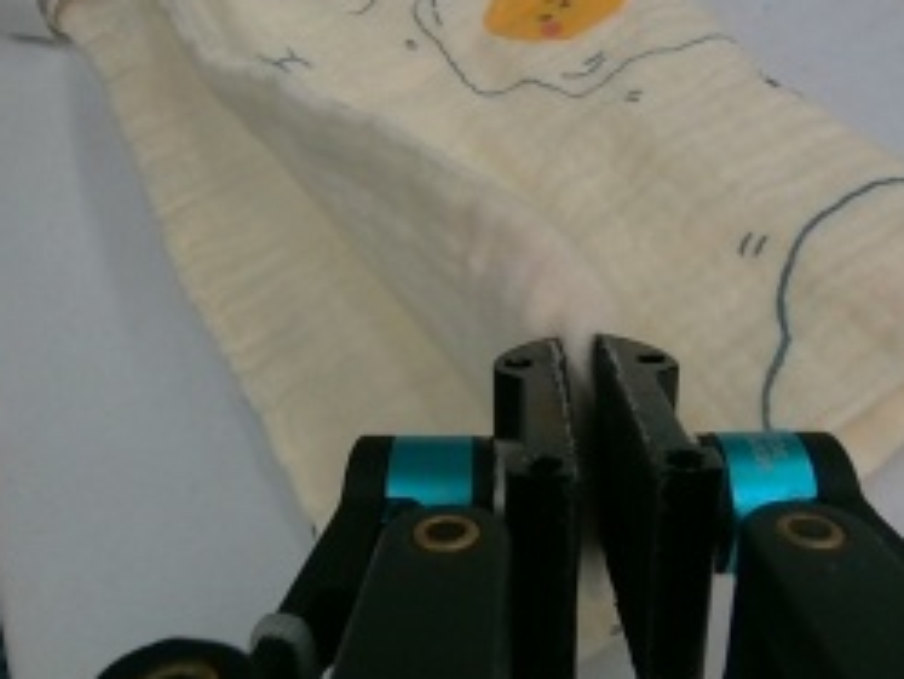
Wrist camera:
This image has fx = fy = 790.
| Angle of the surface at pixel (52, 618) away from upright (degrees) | 90° |
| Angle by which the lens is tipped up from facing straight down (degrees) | 37° |
